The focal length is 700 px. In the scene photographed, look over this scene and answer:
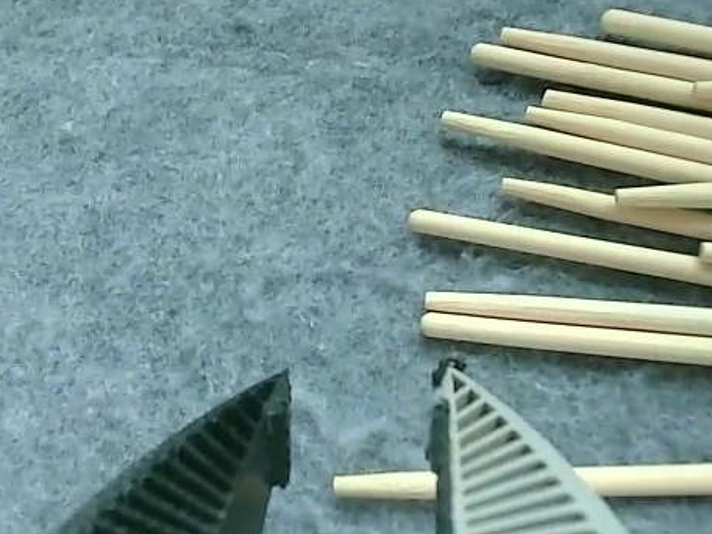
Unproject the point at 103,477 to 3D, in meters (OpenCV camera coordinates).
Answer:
(-0.062, 0.052, 0.169)

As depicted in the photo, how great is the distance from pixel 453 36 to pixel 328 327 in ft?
0.28

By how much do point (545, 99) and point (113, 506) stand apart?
0.444ft

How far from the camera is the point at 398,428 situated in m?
0.16

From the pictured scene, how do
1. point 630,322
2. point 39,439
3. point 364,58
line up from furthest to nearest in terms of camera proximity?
point 364,58 → point 39,439 → point 630,322

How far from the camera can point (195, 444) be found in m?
0.11

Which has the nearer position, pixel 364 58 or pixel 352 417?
pixel 352 417

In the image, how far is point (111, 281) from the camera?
0.615 ft

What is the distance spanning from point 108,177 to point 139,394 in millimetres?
66

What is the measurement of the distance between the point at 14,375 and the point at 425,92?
13.3 cm

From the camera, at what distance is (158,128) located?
202 mm

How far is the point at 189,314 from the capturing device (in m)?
0.18

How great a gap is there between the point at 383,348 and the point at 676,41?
0.10 meters

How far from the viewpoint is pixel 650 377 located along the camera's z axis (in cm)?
15.3

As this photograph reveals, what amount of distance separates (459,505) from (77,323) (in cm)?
12.7

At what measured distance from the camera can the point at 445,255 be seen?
0.17m

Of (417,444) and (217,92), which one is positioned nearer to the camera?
(417,444)

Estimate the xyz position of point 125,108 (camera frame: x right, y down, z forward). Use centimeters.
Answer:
(-6.9, -4.7, 20.7)

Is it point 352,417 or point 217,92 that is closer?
point 352,417

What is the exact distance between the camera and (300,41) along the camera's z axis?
203mm

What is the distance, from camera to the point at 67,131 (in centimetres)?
20.9

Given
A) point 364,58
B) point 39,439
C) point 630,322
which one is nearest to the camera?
point 630,322

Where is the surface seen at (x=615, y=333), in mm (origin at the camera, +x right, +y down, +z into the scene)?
(55, 14, 153)
